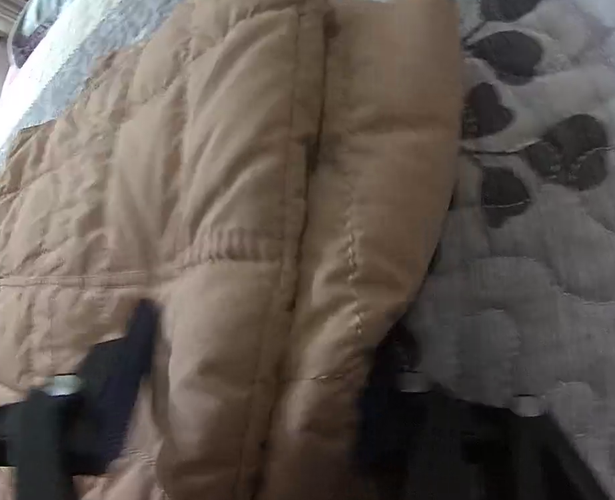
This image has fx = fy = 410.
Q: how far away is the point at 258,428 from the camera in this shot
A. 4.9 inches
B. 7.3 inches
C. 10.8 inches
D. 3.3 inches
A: D. 3.3 inches
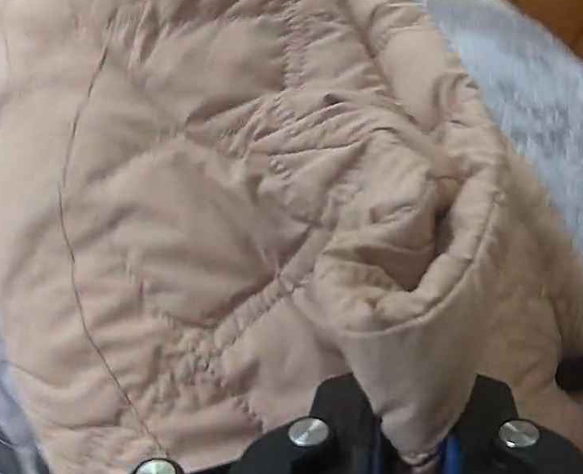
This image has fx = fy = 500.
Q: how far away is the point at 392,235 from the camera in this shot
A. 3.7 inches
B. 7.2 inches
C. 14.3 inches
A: A. 3.7 inches
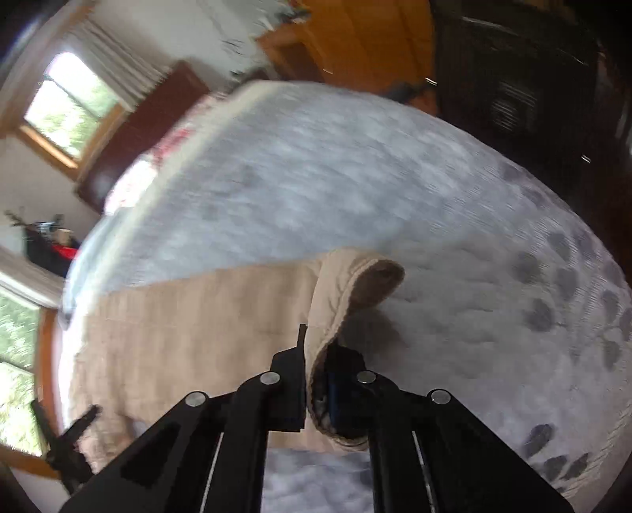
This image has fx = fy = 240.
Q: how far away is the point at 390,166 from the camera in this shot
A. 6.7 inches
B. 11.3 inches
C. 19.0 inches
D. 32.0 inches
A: A. 6.7 inches
